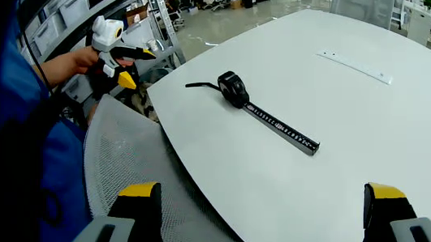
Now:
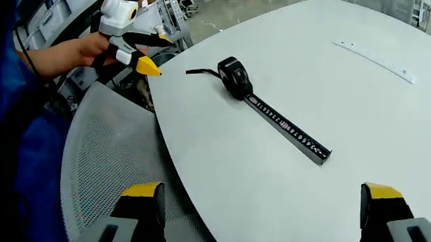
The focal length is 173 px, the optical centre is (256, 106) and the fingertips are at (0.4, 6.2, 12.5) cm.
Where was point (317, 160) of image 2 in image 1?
[308, 152]
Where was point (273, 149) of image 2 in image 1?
[271, 147]
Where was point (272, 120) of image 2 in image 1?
[268, 123]
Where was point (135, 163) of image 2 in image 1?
[148, 167]
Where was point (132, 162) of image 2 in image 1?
[145, 166]
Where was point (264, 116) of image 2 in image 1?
[261, 120]
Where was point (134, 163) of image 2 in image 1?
[147, 166]
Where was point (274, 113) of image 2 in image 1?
[269, 117]
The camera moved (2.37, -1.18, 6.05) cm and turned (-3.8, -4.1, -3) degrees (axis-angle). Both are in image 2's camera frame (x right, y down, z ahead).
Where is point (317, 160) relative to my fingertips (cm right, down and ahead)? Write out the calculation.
Same point in image 1: (308, 152)
Lens distortion: small
Without the rotation = (308, 152) rotated by (3.8, 4.1, 3) degrees = (319, 144)
Disparity in y = 144 - 160 = -16 px
Pixels from centre = 144 - 106 = 38 px
Depth = (focal length * move down - pixels from centre * move ahead) / disparity = (173 * (-1.18) - 38 * 6.05) / (-16) = (-204.14 - 229.9) / (-16) = -434.04 / (-16) = 27.1 cm
Right of the camera: about 10.2 cm
Down from the camera: about 9.3 cm
From the fingertips = (right, down, depth) - fingertips = (10.2, 9.3, 27.1) - (0.4, 6.2, 12.5) = (9.8, 3.1, 14.6) cm
Between the fingers? no
